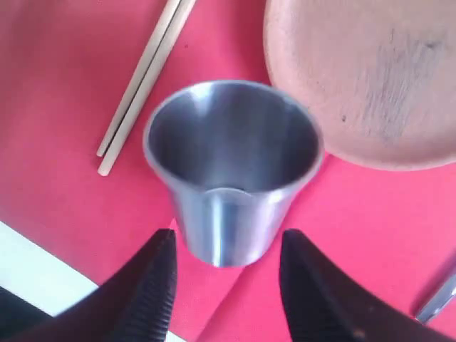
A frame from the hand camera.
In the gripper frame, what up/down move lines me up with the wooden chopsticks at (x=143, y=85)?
up by 39 mm

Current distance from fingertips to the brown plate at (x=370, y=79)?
134 mm

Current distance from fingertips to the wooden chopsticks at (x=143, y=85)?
135 mm

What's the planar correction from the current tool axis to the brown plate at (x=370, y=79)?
right by 80 mm; up by 45 mm

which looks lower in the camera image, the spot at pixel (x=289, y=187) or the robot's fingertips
the robot's fingertips

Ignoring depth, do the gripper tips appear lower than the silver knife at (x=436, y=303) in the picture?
no

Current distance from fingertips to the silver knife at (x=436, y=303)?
181 mm

